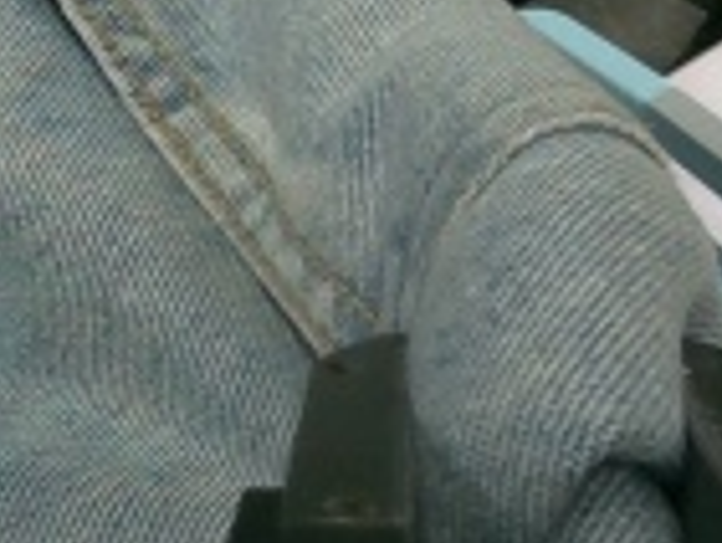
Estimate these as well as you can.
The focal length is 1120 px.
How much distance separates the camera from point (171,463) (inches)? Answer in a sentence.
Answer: Along the camera's viewing axis, point (171,463) is 4.5 inches out.
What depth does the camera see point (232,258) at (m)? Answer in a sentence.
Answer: The camera sees point (232,258) at a depth of 0.131 meters.
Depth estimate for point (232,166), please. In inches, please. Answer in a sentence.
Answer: The z-distance from the camera to point (232,166) is 5.4 inches.
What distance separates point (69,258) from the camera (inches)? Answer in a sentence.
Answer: The estimated depth of point (69,258) from the camera is 5.0 inches.
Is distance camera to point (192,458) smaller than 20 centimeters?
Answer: Yes.
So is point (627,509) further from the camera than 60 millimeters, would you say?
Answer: Yes.
